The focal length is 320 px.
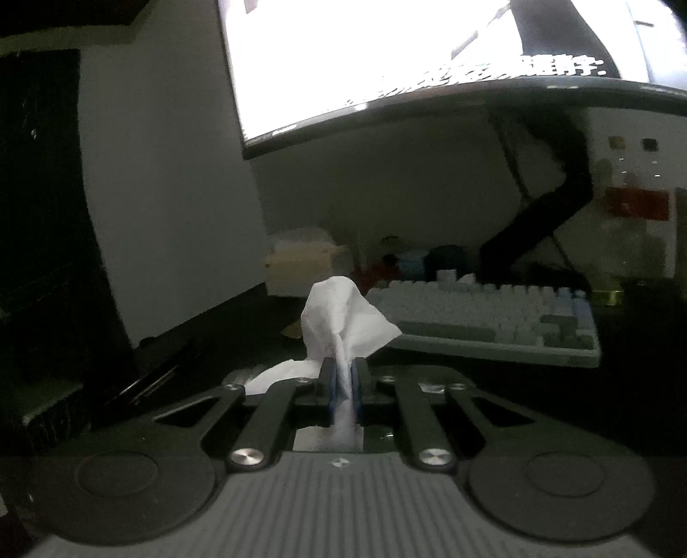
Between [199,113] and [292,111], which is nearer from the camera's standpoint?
[292,111]

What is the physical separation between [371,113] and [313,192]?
39.0 cm

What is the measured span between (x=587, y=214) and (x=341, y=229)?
1.627ft

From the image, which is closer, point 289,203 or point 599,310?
point 599,310

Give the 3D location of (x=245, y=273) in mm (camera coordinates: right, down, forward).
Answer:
(-246, -39, 841)

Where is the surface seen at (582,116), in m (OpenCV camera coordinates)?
(0.399, -0.281, 0.372)

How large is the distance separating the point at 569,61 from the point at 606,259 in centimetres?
36.5

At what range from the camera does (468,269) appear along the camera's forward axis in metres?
0.494

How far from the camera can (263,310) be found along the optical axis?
0.550m

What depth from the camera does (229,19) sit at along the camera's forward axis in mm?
359

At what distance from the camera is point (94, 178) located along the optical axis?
69.5 centimetres

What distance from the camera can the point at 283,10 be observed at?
321 mm

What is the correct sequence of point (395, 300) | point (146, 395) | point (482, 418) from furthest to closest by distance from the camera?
point (395, 300) > point (146, 395) > point (482, 418)

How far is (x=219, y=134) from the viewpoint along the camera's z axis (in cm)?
77.3

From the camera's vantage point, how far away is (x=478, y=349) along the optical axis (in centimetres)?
30.9

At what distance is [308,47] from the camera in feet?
1.086

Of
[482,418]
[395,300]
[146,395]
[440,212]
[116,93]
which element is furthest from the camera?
[116,93]

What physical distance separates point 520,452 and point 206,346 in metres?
0.453

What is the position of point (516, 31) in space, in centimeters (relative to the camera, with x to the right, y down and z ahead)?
(18.0, -25.9, 21.8)

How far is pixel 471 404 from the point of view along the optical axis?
0.074 meters

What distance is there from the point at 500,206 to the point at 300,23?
432 mm

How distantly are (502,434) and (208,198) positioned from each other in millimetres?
891

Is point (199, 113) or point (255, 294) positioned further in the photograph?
point (199, 113)
